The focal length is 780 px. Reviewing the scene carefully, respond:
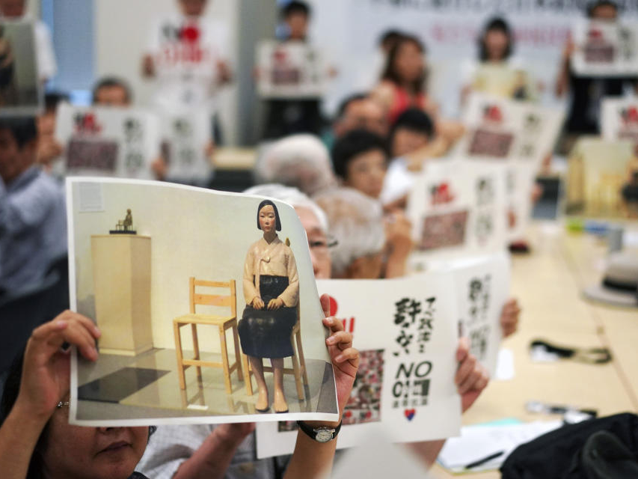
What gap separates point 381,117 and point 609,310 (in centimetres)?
206

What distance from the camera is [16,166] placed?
3.15 metres

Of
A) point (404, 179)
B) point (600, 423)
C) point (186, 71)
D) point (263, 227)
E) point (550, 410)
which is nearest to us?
point (263, 227)

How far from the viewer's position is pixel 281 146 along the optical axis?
9.91 feet

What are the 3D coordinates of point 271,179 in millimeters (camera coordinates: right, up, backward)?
(-177, 226, -2908)

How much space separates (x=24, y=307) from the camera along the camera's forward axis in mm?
2404

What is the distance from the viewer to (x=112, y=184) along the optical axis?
0.99 metres

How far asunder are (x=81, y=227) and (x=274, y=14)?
7.10 meters

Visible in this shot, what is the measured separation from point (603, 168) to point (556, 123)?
0.63m

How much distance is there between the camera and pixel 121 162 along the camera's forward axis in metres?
3.92

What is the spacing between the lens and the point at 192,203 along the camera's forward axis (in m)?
1.00

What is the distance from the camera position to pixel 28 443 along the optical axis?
1.02 m

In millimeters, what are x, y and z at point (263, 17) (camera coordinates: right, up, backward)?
(-548, 2197, -7683)

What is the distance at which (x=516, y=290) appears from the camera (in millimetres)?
3153

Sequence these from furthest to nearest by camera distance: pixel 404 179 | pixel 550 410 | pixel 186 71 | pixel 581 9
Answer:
1. pixel 581 9
2. pixel 186 71
3. pixel 404 179
4. pixel 550 410

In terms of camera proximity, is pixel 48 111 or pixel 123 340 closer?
pixel 123 340

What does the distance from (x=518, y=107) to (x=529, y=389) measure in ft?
7.91

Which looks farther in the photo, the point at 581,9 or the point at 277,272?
the point at 581,9

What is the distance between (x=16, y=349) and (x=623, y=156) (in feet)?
8.68

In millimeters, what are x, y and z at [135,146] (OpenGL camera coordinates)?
(-926, 470, -3918)

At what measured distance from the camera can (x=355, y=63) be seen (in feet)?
21.5

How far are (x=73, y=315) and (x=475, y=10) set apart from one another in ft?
22.6

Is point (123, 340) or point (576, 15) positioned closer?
point (123, 340)
